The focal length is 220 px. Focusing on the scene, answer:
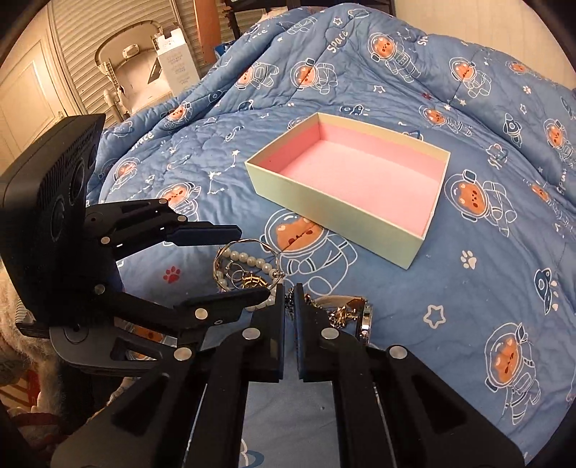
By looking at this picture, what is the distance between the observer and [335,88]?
1.305ft

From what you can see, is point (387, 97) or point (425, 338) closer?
point (425, 338)

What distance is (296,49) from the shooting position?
364 mm

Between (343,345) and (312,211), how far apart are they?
15.7 centimetres

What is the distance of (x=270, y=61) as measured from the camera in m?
0.383

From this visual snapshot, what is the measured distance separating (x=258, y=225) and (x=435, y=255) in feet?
0.606

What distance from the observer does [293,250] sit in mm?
212

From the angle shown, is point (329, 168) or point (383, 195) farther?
point (329, 168)

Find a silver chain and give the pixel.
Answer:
(290,301)

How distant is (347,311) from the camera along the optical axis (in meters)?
0.159

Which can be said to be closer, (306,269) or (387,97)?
(306,269)

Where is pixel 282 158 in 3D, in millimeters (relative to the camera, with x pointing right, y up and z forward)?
(-6, 96, 280)

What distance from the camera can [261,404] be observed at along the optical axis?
12.4cm

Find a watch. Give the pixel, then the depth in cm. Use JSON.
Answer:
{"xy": [364, 317], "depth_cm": 13.6}

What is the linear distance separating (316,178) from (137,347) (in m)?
0.255

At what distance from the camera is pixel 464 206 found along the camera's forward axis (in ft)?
0.647

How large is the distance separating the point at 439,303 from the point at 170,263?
267mm

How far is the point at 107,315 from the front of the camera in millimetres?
81

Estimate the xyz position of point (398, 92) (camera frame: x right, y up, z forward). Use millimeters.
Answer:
(240, 301, 362)
